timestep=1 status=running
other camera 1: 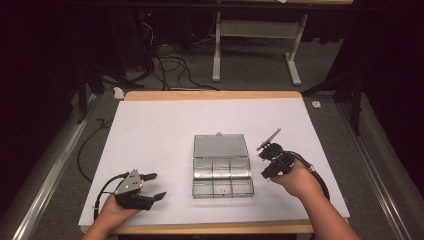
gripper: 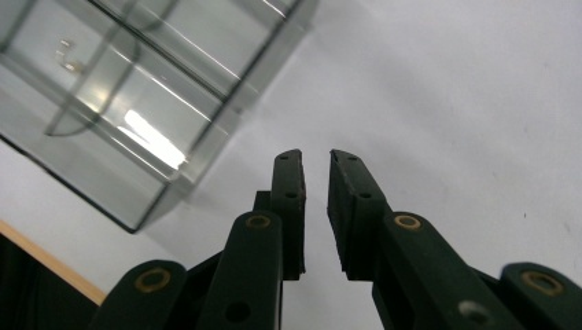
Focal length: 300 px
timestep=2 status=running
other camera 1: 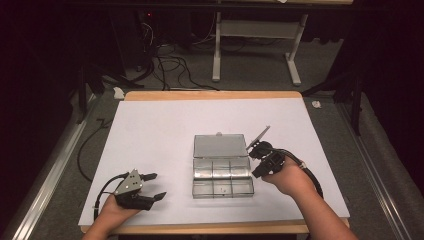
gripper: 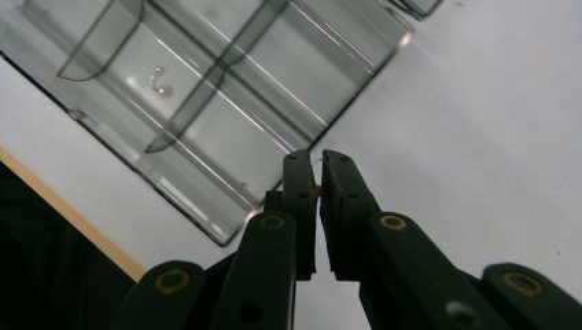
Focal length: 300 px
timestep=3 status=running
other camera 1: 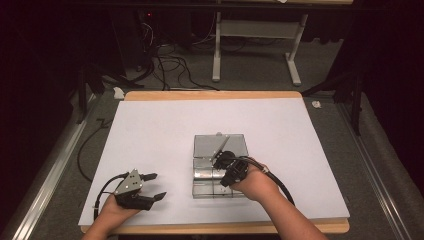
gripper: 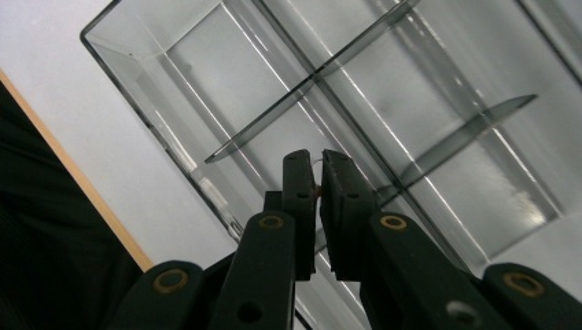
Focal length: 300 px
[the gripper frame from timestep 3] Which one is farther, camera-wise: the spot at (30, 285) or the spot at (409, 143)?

the spot at (30, 285)

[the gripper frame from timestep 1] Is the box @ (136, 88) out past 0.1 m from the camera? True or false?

true

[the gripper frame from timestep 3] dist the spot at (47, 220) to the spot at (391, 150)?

0.258 m

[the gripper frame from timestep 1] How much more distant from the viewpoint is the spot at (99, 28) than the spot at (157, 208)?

0.035 m

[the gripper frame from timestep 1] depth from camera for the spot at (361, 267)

0.076 m

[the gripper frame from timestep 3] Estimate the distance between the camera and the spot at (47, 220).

0.230 m

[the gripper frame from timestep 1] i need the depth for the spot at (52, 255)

0.163 m

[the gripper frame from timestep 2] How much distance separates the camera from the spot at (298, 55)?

0.163 m

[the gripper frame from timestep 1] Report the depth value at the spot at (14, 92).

0.152 m

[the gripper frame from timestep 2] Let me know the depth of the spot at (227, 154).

0.171 m

